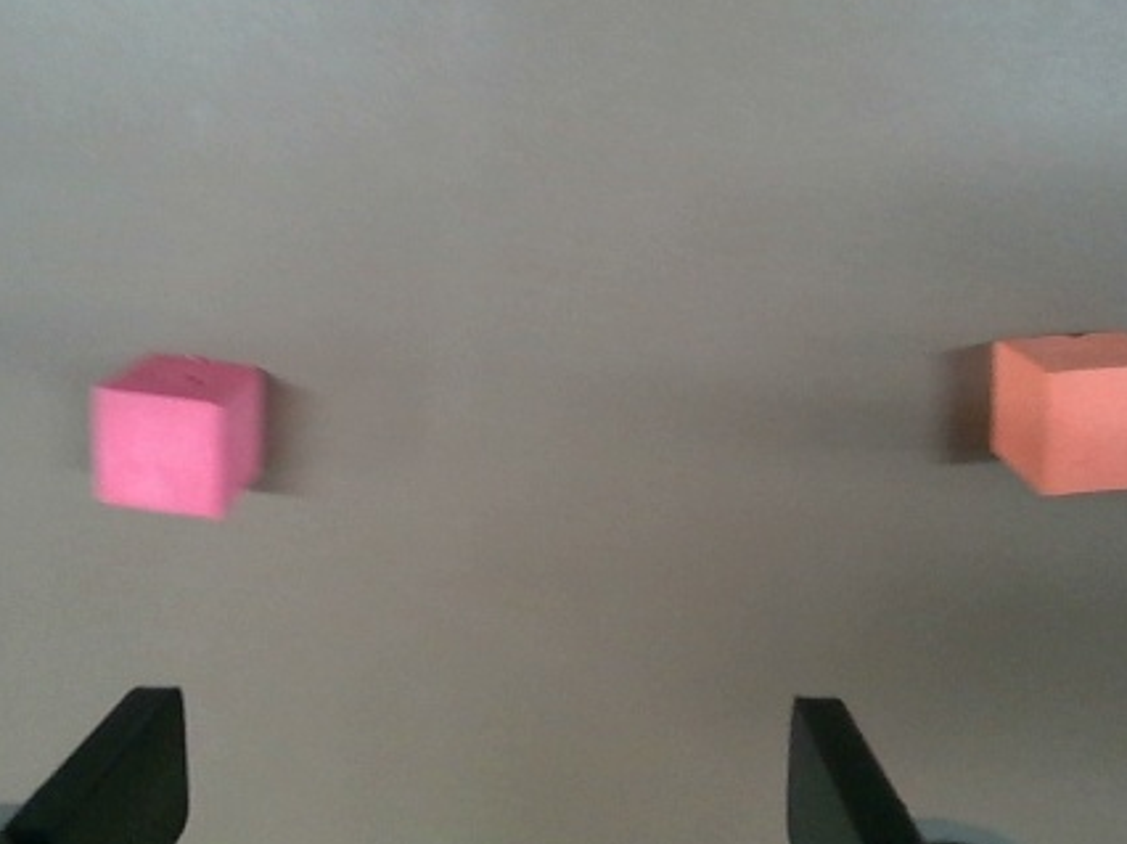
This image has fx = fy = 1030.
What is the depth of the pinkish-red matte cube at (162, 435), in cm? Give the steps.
Physical size ≈ 8.3 cm
Endpoints: (95, 433), (264, 439)
Size in the image = sqrt((264 - 95)^2 + (439 - 433)^2) = 169 px
Distance = focal length * physical size / size in the image = 1030 * 8.3 / 169 = 50.6 cm
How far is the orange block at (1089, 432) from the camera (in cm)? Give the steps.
Physical size ≈ 7.6 cm
Endpoints: (1089, 334), (1089, 490)
Size in the image = 490 - 334 = 156 px
Distance = focal length * physical size / size in the image = 1030 * 7.6 / 156 = 50.2 cm
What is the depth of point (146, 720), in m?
0.137
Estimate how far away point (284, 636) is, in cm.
57.4
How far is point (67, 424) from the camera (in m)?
0.545
